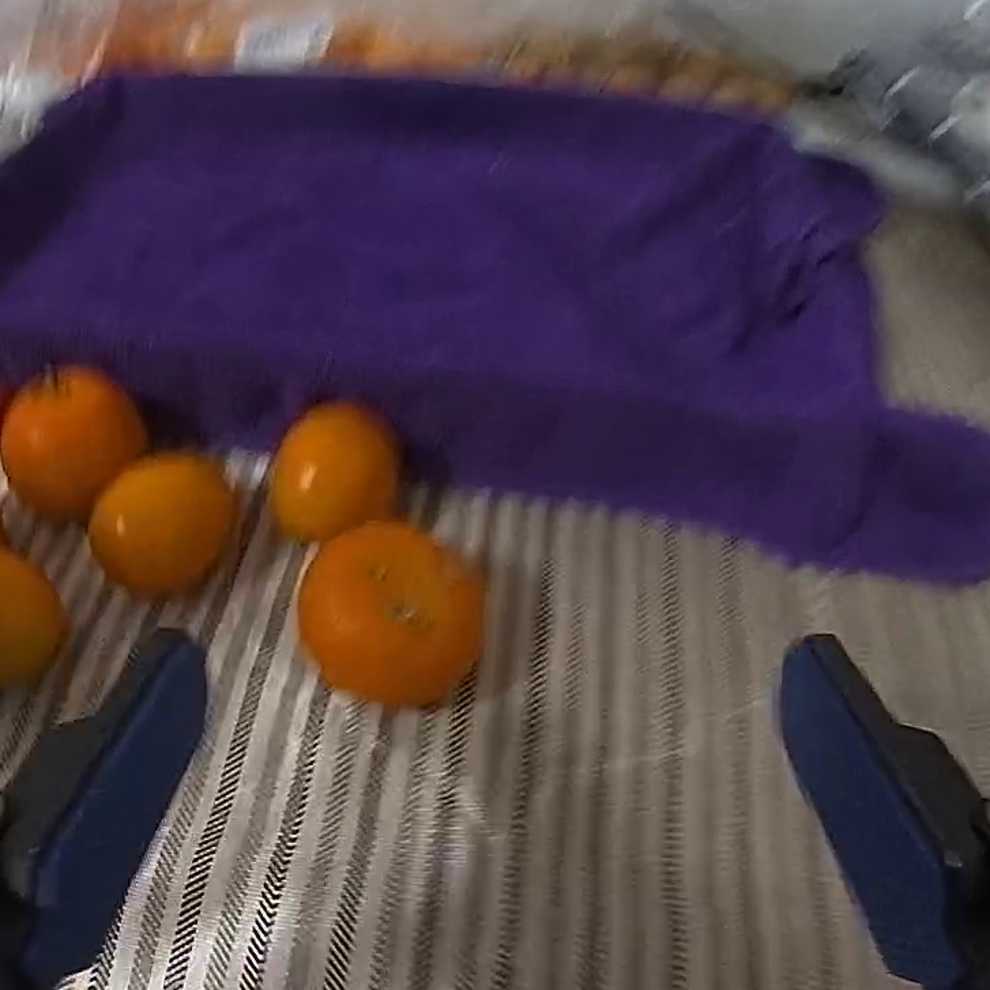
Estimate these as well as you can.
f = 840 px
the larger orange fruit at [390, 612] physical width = 40 mm.
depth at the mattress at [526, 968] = 137 mm.
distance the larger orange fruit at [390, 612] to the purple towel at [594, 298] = 153 mm.
